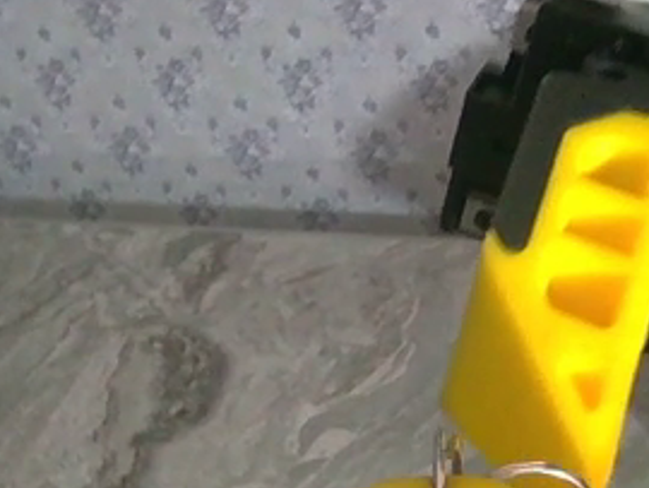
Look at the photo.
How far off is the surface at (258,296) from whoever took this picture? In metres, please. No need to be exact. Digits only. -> 0.70
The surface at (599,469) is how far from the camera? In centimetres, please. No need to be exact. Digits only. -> 12
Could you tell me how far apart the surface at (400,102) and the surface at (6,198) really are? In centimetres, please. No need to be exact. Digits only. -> 42
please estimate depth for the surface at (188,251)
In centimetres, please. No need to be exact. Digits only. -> 77
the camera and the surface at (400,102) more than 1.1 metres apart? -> nope
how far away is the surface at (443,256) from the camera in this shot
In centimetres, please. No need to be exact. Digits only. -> 71
